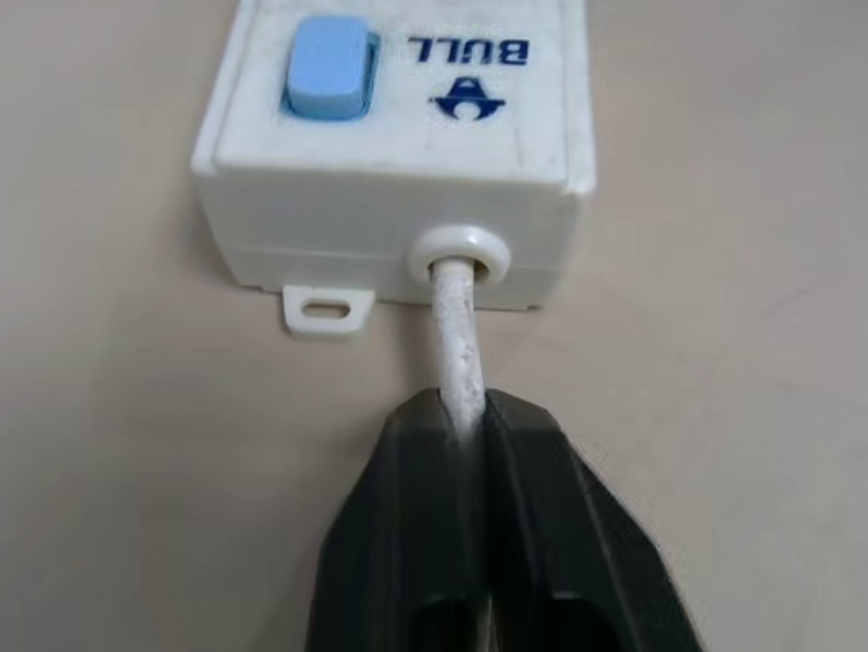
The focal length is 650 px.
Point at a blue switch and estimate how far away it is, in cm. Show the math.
Pixel: (334, 53)
Edge pixels: (289, 68), (372, 68)
Span in the image = 372 - 289 = 83 px
Physical span: about 1.3 cm
Distance from the camera = focal length * physical span / span in the image = 650 * 1.3 / 83 = 10.2 cm
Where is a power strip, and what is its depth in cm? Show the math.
Pixel: (395, 126)
Edge pixels: (194, 153), (593, 153)
Span in the image = 593 - 194 = 399 px
Physical span: about 5.9 cm
Distance from the camera = focal length * physical span / span in the image = 650 * 5.9 / 399 = 9.6 cm
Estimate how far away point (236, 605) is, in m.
0.09
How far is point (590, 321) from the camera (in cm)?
11.5
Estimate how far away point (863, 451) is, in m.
0.10
